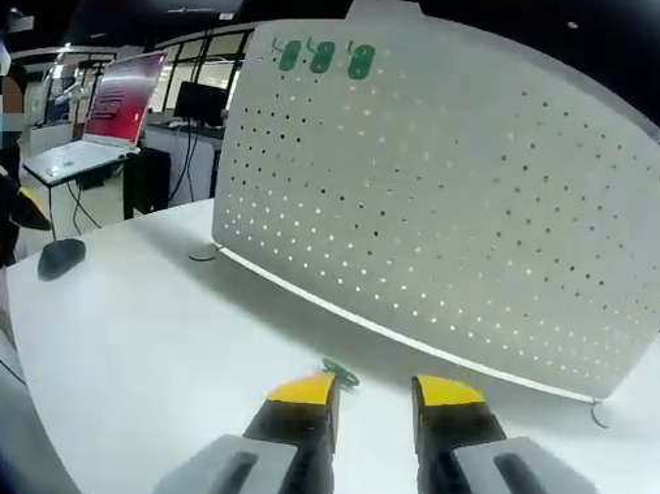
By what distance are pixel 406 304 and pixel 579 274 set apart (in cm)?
21.8

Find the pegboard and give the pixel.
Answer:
(460, 202)

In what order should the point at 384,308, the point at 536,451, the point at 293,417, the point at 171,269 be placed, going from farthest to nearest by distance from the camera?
the point at 171,269 > the point at 384,308 > the point at 293,417 > the point at 536,451

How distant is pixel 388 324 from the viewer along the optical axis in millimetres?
341

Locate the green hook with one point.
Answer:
[339,375]

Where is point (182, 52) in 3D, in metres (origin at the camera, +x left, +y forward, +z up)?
(3.039, 3.772, 3.690)

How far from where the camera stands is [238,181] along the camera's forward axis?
1.262 feet

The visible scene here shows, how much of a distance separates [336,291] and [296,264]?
0.221 feet

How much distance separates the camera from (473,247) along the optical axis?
10.51 inches

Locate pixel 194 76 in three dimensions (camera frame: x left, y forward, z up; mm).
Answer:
(2608, 3874, 3062)

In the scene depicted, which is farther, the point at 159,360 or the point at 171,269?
the point at 171,269

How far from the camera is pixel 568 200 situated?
20.4cm

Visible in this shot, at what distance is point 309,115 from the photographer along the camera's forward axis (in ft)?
1.010

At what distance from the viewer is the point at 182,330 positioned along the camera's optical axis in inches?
10.62

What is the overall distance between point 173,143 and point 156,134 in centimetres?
32.3

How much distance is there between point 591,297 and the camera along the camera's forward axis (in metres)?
0.210

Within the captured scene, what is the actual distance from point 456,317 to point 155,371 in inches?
13.32

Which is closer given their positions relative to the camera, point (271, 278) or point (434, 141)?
point (434, 141)

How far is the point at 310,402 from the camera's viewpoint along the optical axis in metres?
0.081
